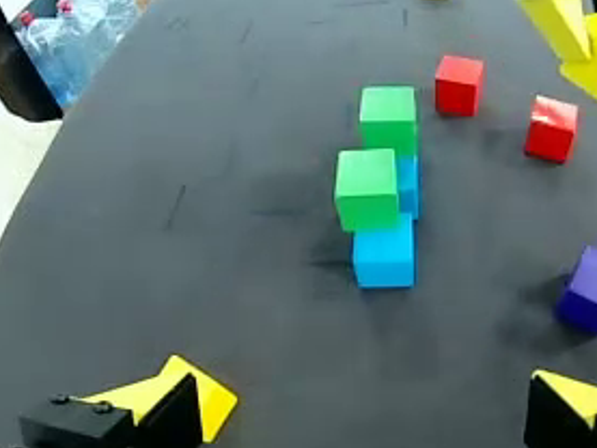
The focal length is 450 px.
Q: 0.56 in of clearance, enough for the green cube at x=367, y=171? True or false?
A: False
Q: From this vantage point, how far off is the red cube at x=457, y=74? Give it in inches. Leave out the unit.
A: 12.1
